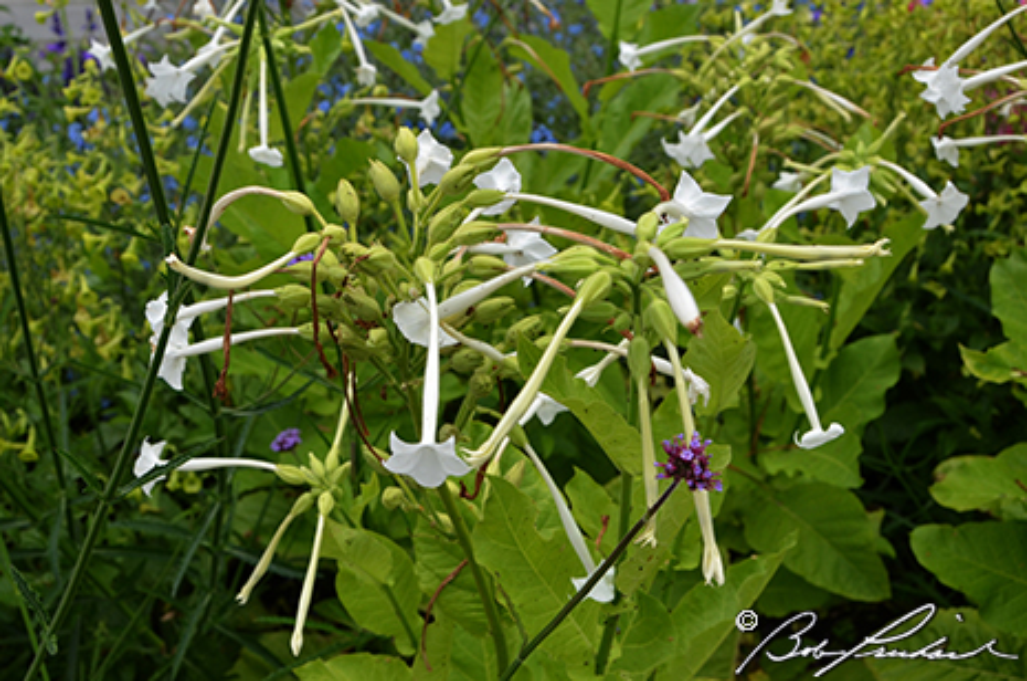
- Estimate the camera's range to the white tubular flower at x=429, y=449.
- 56.7 centimeters.
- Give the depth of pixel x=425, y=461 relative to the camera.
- 56.9 centimeters.
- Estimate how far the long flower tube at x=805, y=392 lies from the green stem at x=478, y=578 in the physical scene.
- 18.4 centimeters.
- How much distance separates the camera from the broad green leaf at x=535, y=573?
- 70.0 centimeters.
